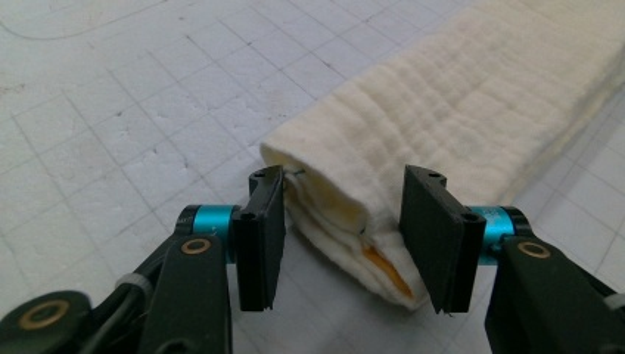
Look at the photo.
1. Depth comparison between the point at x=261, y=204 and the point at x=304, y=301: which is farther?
The point at x=304, y=301
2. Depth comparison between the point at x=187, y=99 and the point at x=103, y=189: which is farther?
The point at x=187, y=99
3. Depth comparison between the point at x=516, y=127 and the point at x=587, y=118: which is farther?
The point at x=587, y=118
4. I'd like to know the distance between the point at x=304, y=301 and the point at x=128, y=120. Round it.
0.10 m
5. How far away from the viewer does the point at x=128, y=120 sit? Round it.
0.13 m
